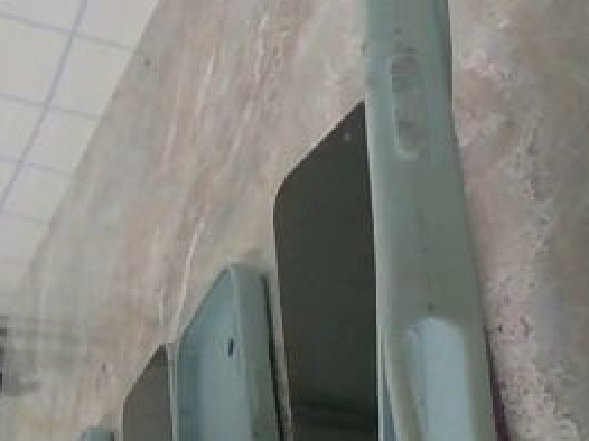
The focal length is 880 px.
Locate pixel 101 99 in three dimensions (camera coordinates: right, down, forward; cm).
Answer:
(-13.3, -8.6, 66.7)

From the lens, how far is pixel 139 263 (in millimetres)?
498

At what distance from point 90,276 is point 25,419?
17.6cm

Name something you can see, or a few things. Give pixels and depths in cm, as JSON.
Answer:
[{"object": "blue case", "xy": [419, 213], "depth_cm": 10.0}]

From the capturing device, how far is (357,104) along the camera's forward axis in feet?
0.92

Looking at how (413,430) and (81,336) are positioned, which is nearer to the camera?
(413,430)

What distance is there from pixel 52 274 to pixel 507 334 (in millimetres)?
572

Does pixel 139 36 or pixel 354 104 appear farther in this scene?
pixel 139 36

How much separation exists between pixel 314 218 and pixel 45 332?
0.46 metres

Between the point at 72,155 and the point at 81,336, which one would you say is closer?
the point at 81,336

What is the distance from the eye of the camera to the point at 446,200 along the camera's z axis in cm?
10.0

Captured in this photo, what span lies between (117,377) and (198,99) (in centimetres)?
15.7

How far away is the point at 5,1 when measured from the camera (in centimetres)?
58.8

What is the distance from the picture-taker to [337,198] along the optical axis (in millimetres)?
279

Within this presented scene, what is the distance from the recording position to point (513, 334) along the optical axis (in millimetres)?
196

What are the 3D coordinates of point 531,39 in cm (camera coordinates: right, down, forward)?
(5.8, -4.5, 20.9)

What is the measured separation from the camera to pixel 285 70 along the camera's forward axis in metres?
0.35

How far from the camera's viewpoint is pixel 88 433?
0.49 meters
